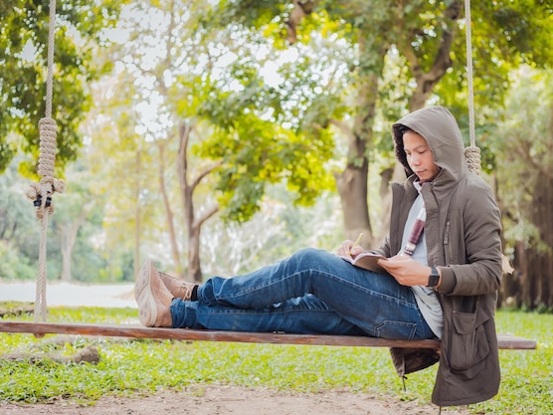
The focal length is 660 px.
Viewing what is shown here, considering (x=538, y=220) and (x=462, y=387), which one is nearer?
(x=462, y=387)

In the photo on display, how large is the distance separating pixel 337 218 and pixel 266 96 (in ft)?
38.1

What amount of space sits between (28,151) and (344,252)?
253 inches

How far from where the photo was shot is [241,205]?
343 inches

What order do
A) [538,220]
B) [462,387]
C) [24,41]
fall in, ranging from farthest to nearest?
[538,220] → [24,41] → [462,387]

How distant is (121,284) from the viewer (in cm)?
2126

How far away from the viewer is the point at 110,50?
39.7ft

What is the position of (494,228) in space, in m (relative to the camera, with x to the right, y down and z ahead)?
(0.69, 0.07, 2.08)

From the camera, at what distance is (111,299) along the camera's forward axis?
616 inches

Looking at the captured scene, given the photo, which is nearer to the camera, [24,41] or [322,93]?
[24,41]

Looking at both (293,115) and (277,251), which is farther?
(277,251)

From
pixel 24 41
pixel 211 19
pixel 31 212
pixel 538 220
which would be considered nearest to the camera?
pixel 24 41

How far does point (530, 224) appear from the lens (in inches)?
408

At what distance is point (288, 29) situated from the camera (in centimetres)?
814

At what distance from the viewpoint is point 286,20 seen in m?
8.46

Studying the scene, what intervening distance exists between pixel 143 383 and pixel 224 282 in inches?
76.6

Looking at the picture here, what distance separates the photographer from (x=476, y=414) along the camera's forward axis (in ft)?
11.2

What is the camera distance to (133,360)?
4672mm

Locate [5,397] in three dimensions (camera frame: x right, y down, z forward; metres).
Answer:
(-1.36, 0.95, 3.35)

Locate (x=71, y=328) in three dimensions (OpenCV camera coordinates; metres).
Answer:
(-0.65, 0.39, 2.13)

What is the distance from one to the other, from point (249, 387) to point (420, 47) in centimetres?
538

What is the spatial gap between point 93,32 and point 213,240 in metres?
11.6

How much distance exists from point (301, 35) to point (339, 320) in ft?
25.2
